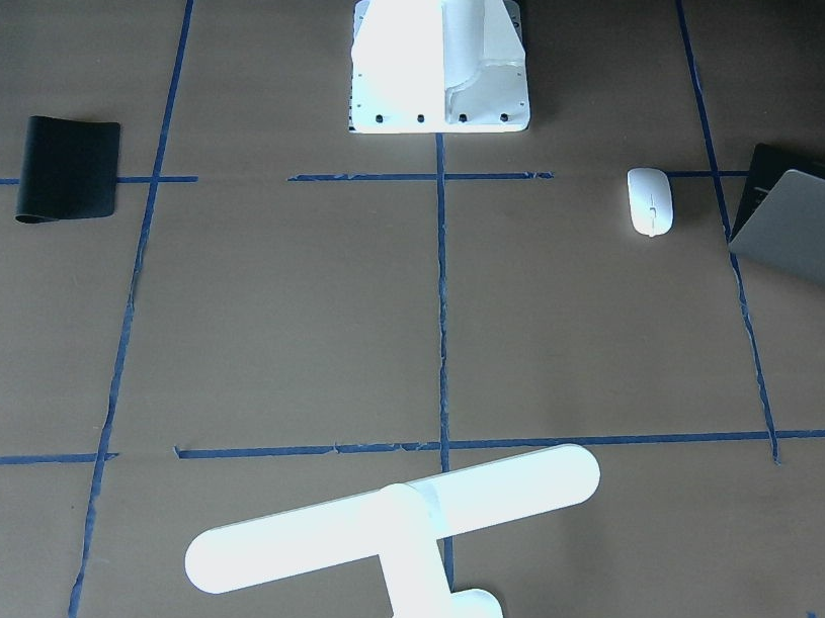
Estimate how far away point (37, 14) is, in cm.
108.2
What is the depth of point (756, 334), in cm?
91.9
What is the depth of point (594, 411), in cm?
86.0
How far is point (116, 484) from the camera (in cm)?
80.4
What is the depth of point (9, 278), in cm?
89.8
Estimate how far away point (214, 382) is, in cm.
85.3
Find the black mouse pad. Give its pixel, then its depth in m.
(69, 168), 0.969 m
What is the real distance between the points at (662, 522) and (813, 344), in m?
0.326
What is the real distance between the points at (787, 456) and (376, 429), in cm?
49.9
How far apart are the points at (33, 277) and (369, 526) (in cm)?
71.3
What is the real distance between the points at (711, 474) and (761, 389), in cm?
13.5
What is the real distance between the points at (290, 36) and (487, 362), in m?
0.632
